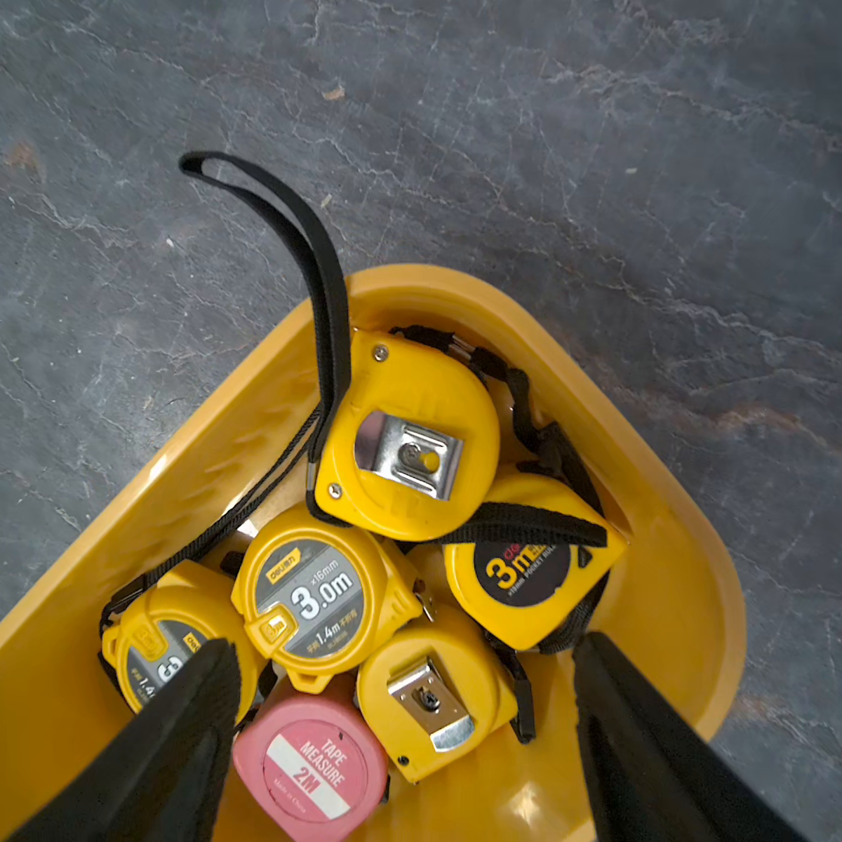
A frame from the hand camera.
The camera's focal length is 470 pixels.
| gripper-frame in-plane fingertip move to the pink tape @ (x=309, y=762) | left by 3.9 cm; down by 11.8 cm |
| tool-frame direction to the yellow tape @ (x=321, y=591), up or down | down |
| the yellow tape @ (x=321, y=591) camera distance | 17.3 cm |
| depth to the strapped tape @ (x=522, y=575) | 17.3 cm |
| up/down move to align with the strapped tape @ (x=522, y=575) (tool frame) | down by 4.0 cm |
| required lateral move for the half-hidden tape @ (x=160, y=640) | left |
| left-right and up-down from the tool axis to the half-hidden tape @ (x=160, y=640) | left by 9.4 cm; down by 6.7 cm |
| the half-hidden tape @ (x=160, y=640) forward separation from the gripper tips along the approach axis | 6.3 cm |
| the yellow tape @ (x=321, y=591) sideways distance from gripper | left by 3.1 cm |
